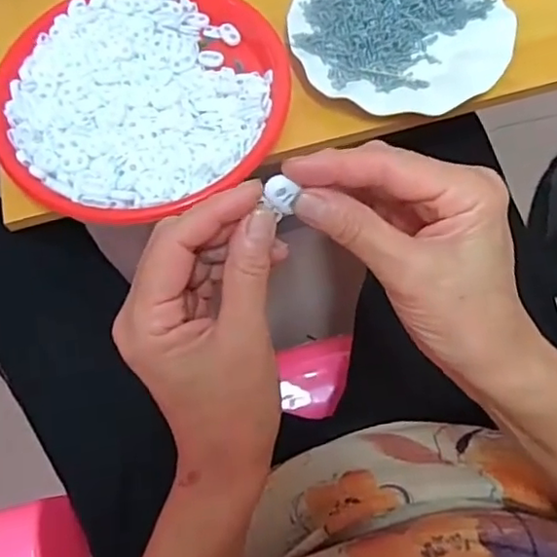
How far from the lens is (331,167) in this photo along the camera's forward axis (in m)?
0.259

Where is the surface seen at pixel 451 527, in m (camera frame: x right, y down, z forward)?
(0.089, 0.127, 0.346)

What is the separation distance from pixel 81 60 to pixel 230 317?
12.33 inches

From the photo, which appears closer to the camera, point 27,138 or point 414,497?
point 414,497

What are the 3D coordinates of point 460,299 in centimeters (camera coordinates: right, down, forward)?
(7.3, 0.7, 25.4)

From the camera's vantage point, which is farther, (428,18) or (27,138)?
(428,18)

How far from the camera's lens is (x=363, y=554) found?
343 mm

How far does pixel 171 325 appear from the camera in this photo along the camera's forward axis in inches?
10.12

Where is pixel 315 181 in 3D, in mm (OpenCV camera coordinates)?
(16, -43, 261)

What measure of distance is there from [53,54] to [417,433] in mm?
400

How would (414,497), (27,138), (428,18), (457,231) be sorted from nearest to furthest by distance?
(457,231) → (414,497) → (27,138) → (428,18)

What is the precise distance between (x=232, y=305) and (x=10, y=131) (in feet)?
0.963

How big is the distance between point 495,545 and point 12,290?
36.3 cm

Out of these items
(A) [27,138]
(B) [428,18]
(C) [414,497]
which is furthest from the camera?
(B) [428,18]

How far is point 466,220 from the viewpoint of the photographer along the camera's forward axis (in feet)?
0.850

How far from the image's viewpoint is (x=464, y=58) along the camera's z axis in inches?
19.41

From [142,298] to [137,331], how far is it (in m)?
0.014

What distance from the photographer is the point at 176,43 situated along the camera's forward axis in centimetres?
49.6

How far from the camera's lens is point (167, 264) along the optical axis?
0.827 feet

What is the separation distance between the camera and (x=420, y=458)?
417 millimetres

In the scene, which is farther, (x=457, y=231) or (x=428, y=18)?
(x=428, y=18)

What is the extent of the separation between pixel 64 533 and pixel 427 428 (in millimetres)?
264

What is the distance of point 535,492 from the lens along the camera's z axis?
1.275 ft
